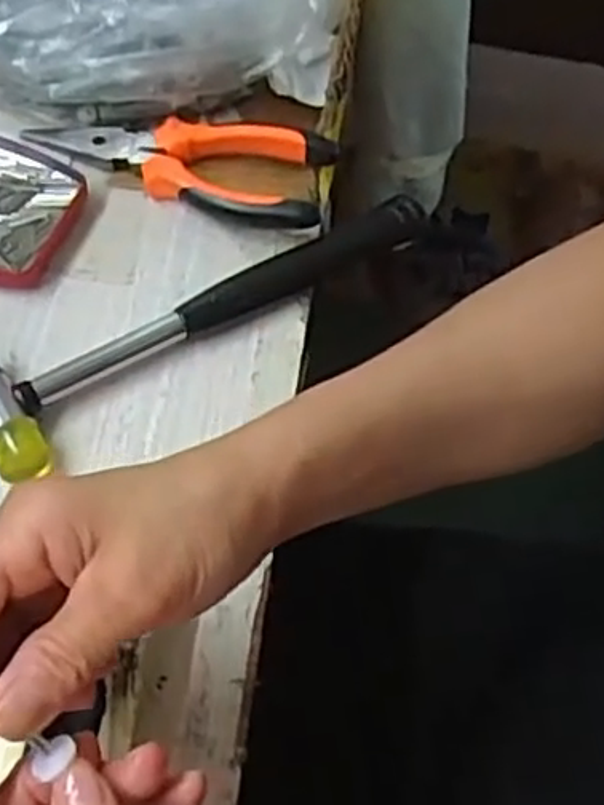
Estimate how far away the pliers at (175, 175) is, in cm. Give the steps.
Opposite edges: (22, 133), (339, 155)
Real size across the line of sight ≈ 15.7 cm
Apparent size = √((339 - 22)² + (155 - 133)²) = 318 px
Focal length ≈ 970 px
Depth = focal length · real size / apparent size = 970 · 15.7 / 318 = 47.9 cm
